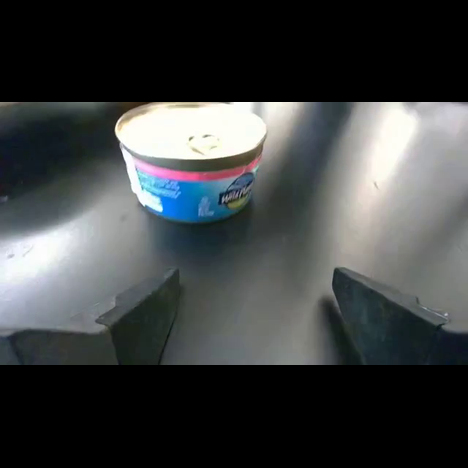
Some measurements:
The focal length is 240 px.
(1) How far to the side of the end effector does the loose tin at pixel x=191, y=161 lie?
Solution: Left by 0.031 m.
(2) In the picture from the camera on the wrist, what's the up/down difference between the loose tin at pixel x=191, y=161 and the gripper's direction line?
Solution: Up by 0.050 m.
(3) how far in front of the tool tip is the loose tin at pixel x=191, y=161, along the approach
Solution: 0.018 m.
